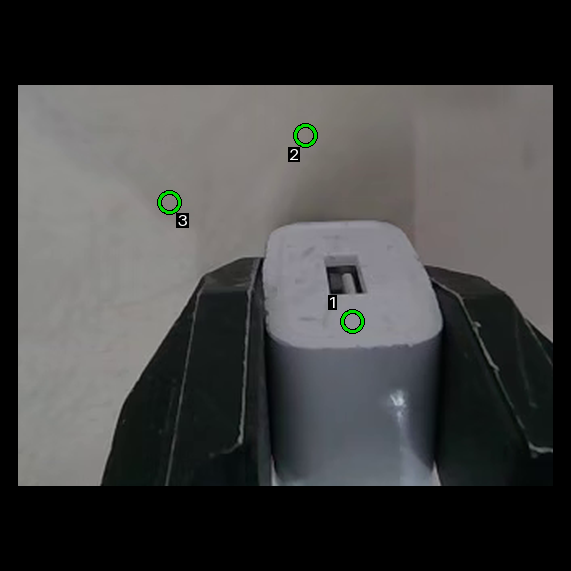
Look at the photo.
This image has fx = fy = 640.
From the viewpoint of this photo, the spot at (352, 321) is 3.1 inches away.
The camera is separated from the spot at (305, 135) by 4.0 inches.
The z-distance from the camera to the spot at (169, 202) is 4.2 inches.
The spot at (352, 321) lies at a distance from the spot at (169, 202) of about 1.7 inches.
